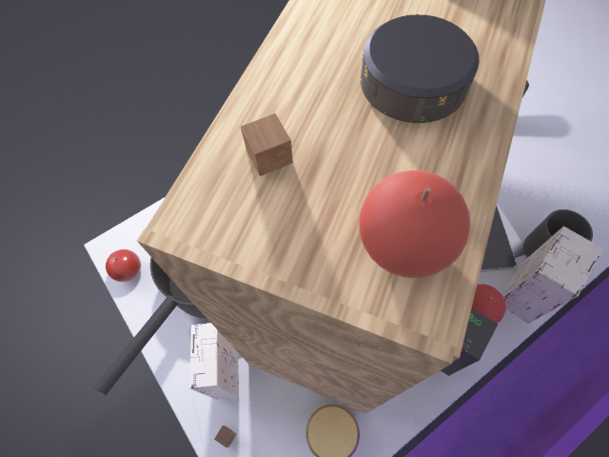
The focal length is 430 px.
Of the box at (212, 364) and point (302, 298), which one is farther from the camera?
The box at (212, 364)

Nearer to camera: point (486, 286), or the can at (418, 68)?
The can at (418, 68)

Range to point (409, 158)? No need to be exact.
314 mm

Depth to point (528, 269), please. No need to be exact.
707 mm

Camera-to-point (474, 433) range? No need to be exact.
978 mm

